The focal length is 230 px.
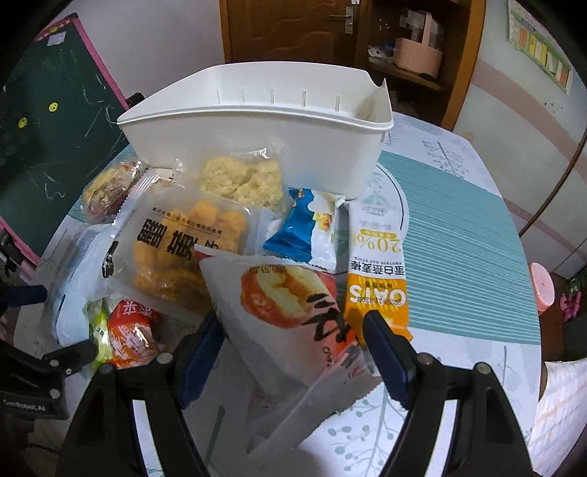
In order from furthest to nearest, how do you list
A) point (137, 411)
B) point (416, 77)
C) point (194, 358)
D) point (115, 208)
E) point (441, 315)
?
point (416, 77), point (115, 208), point (441, 315), point (137, 411), point (194, 358)

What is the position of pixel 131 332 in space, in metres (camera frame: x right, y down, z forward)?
(-0.102, 0.050, 0.107)

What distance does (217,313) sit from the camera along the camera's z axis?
0.310 feet

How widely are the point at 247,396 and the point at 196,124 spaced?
0.217m

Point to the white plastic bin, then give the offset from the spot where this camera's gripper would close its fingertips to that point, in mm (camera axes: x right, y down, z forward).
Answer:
[257,146], offset (-32, -126, 44)

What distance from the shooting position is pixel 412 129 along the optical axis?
1.033 ft

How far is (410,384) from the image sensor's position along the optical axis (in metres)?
0.062

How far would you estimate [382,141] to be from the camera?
142mm

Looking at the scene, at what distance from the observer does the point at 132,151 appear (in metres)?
0.282

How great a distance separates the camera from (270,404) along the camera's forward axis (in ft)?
0.253

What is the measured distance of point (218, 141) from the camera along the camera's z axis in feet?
0.584

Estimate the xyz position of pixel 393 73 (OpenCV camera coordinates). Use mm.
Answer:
(360, -651, 561)

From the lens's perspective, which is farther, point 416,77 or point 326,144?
point 416,77

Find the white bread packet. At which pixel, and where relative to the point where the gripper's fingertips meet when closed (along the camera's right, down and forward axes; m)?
(279, 308), offset (-0.007, -0.013, -0.039)

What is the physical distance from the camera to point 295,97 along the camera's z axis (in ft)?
1.053

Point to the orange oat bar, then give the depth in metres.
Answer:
(378, 279), 0.140 metres

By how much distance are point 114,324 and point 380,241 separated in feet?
0.636

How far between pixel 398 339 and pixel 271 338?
0.174 ft

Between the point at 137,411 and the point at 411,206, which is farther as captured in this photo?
the point at 411,206

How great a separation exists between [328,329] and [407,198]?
0.185 meters
